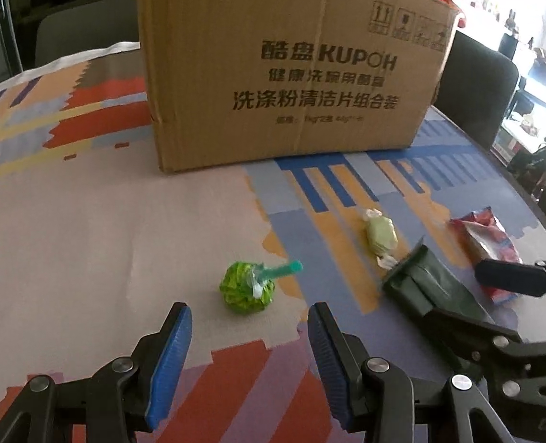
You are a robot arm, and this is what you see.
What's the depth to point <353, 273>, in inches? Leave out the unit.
6.5

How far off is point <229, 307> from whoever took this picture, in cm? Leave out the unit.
14.4

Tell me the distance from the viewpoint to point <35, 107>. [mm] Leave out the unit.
279

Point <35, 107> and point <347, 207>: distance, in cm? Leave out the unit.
40.5

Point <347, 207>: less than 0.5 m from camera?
yep

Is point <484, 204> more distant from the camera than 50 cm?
nope

